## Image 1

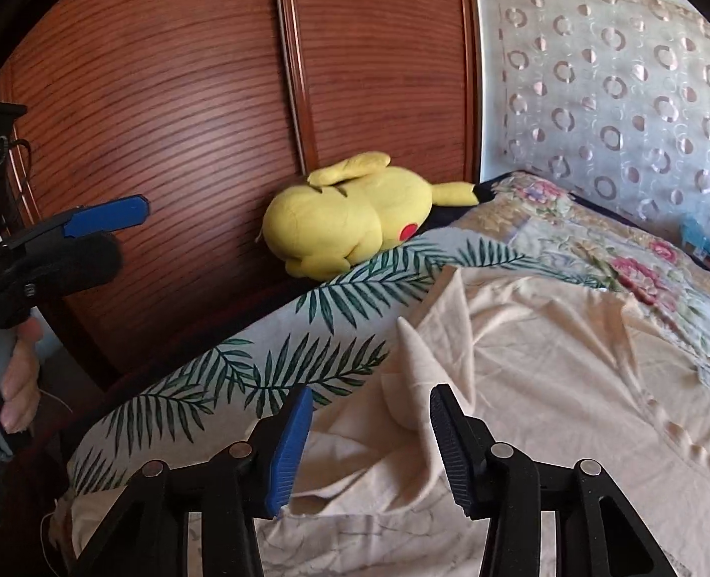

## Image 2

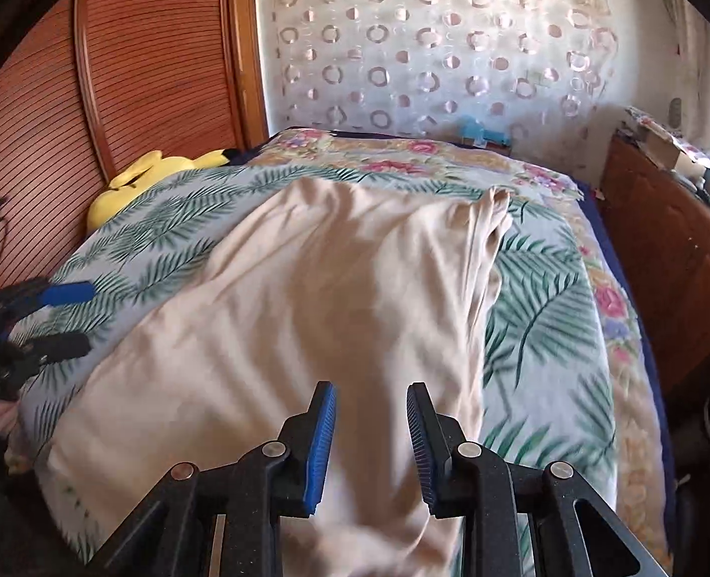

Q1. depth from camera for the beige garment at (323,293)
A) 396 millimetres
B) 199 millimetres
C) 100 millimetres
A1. B) 199 millimetres

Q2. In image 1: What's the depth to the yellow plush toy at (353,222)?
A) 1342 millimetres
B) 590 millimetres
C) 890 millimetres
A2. B) 590 millimetres

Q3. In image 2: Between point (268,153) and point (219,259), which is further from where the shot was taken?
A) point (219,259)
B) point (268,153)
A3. B) point (268,153)

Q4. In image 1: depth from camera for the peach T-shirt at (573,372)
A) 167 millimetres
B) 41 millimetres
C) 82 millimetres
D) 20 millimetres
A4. A) 167 millimetres

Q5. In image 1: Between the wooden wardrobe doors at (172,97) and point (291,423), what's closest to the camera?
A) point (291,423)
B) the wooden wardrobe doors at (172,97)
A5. A) point (291,423)

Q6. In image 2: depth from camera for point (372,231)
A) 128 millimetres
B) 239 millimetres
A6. B) 239 millimetres

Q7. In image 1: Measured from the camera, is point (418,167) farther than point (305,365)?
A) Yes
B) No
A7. A) Yes

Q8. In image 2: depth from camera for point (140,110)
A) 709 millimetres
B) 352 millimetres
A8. A) 709 millimetres

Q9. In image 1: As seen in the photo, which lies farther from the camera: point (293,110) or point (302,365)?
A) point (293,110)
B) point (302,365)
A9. A) point (293,110)

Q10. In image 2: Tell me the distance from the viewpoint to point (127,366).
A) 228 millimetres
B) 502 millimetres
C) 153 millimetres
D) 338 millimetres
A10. C) 153 millimetres

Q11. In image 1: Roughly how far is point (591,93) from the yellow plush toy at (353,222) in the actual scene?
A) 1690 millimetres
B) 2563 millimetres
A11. A) 1690 millimetres

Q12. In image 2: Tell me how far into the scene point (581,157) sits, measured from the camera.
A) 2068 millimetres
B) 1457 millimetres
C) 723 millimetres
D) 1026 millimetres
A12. B) 1457 millimetres

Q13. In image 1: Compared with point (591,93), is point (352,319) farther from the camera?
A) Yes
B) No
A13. B) No

